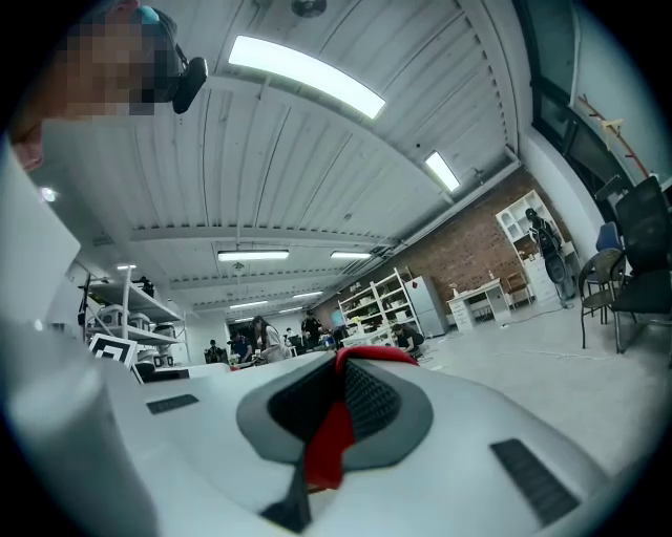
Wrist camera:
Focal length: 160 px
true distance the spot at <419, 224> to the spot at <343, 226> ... 8 feet.
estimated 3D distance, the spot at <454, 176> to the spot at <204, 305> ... 23 feet.
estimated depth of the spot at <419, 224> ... 14 feet.
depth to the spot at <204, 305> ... 13 feet.
